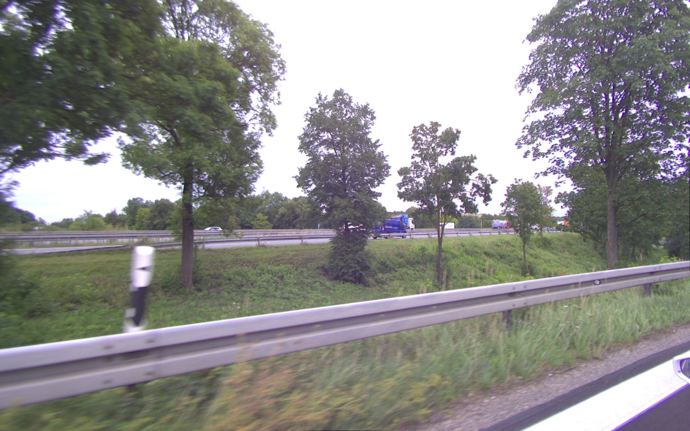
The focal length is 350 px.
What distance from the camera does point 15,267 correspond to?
15.0 feet

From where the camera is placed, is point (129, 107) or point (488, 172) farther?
point (488, 172)

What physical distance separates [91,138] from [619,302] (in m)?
9.57

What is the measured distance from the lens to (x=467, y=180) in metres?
26.2

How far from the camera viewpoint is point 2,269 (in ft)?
14.8

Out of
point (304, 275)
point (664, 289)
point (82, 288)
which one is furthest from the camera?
point (304, 275)

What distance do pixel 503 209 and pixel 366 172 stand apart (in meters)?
23.1

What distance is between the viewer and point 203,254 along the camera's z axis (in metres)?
20.8

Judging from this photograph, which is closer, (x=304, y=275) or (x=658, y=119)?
(x=658, y=119)

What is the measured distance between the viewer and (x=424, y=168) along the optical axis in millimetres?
27460

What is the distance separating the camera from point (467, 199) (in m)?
27.2

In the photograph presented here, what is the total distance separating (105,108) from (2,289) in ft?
9.74

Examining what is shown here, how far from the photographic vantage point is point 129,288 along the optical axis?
598 inches

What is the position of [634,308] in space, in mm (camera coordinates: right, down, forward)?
(4238, 1288, 5229)

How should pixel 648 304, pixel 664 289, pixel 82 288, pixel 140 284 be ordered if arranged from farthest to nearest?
pixel 140 284 → pixel 82 288 → pixel 664 289 → pixel 648 304

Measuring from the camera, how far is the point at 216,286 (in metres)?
17.6

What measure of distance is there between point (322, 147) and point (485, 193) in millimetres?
13212

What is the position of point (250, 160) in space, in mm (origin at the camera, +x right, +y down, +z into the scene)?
(-4571, -2628, 16701)

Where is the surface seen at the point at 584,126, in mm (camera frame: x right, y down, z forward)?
(10799, -4023, 16137)

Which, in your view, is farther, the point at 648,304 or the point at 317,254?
the point at 317,254

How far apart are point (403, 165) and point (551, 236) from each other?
55.0 m

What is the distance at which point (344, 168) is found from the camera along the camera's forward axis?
22.0 m

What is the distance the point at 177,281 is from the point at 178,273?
2.54 feet
